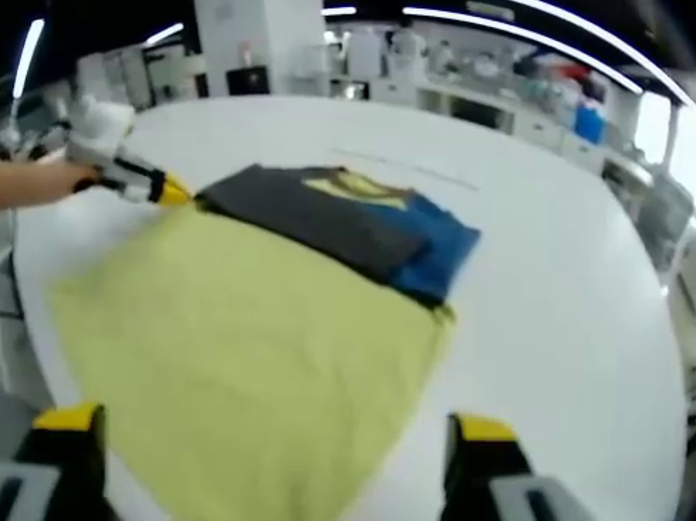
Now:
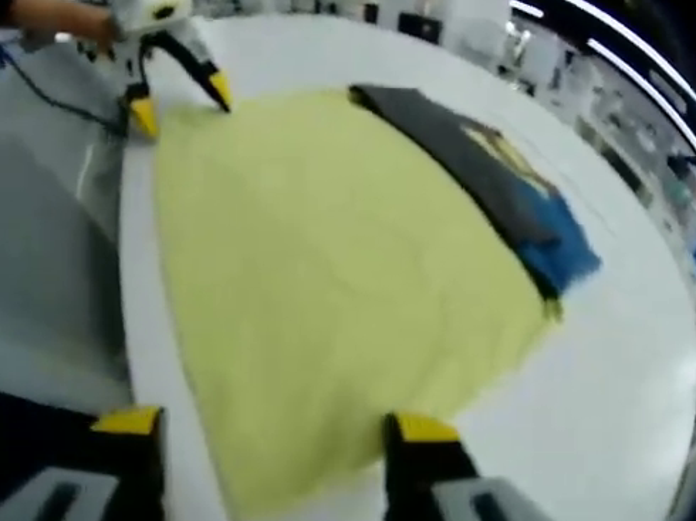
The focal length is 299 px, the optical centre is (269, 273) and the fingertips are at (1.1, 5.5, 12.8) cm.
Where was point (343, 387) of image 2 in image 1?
[287, 473]
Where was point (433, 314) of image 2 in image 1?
[333, 385]
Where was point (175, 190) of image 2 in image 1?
[88, 369]
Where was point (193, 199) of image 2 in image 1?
[105, 373]
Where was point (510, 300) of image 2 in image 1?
[398, 329]
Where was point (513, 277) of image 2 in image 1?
[394, 307]
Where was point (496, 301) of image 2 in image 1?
[384, 341]
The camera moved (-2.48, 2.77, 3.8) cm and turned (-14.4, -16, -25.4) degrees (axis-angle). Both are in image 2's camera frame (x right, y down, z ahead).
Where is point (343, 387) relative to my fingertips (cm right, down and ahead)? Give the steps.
In image 1: (287, 473)
Lens distortion: too large to triangulate
Depth ~ 12.8 cm
Right of the camera ~ 3.4 cm
Down from the camera ~ 5.2 cm
From the fingertips = (right, down, depth) - fingertips = (3.4, 5.2, 12.8) - (1.1, 5.5, 12.8) = (2.3, -0.3, 0.0) cm
If I closed now, would that point be between the fingertips? maybe
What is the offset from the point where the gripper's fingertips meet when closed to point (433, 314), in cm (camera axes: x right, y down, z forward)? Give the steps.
In image 1: (333, 385)
Lens distortion: too large to triangulate
Depth ~ 14.9 cm
Right of the camera ~ 9.2 cm
Down from the camera ~ 2.3 cm
From the fingertips = (right, down, depth) - fingertips = (9.2, 2.3, 14.9) - (1.1, 5.5, 12.8) = (8.1, -3.2, 2.1) cm
If I closed now, would that point be between the fingertips? no
